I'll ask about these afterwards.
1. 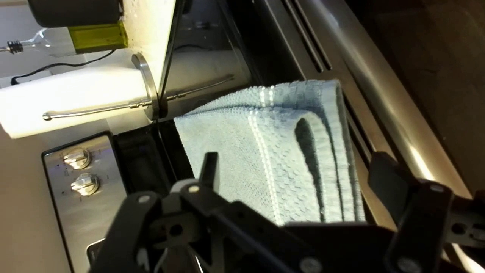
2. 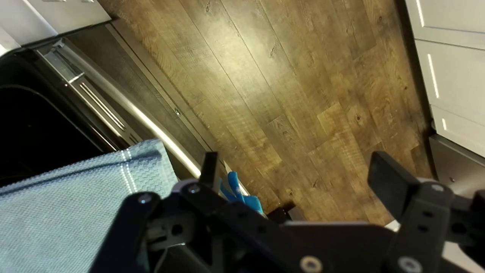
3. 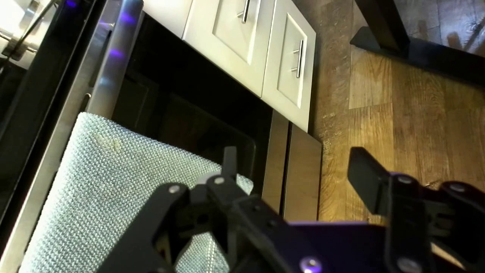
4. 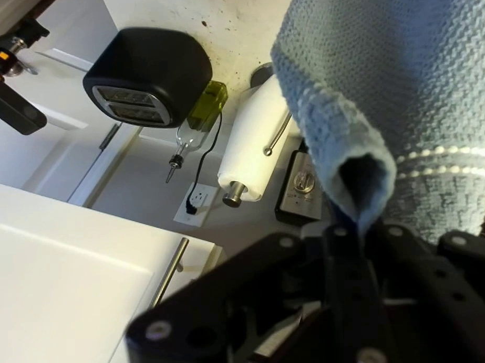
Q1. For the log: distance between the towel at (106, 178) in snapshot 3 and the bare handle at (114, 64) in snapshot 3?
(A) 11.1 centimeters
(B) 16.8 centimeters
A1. (B) 16.8 centimeters

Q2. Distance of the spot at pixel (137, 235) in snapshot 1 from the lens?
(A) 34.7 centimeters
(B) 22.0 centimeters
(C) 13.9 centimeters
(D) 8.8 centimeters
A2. (D) 8.8 centimeters

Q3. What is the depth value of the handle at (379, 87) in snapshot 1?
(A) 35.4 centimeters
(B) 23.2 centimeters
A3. (B) 23.2 centimeters

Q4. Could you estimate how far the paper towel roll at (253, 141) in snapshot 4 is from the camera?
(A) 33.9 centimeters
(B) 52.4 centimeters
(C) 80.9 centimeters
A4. (C) 80.9 centimeters

